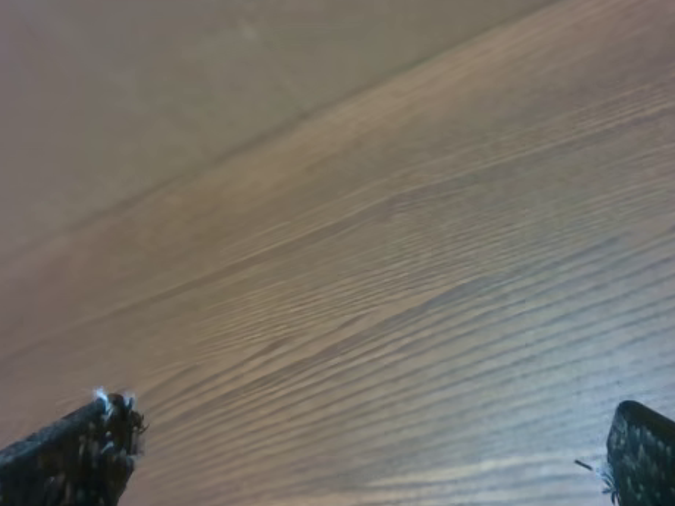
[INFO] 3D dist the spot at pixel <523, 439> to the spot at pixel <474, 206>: 0.175 metres
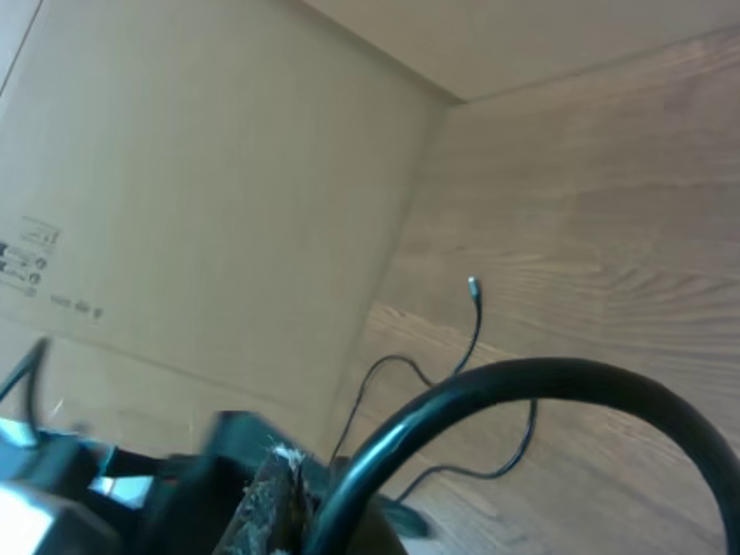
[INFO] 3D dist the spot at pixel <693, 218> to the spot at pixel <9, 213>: 0.859 metres
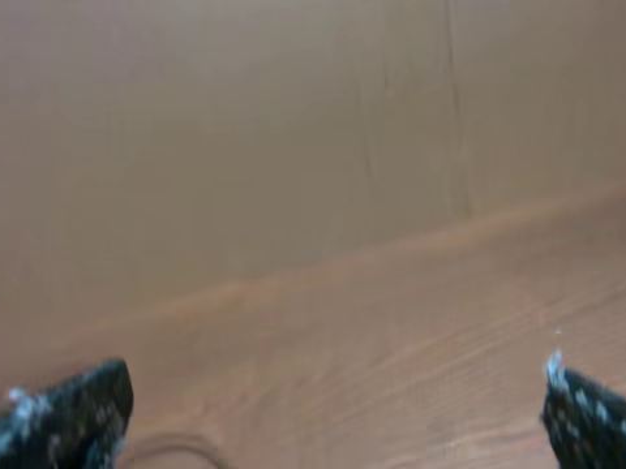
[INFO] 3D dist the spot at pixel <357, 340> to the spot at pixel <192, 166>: 0.330 metres
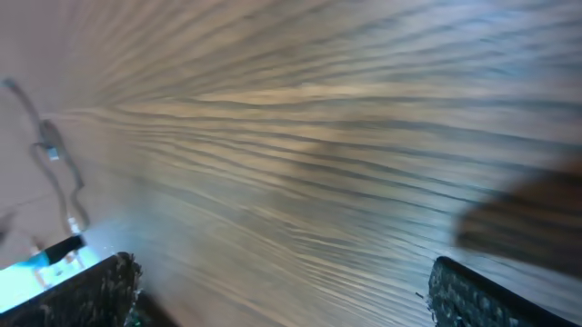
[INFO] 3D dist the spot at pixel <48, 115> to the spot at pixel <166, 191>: 0.369 metres
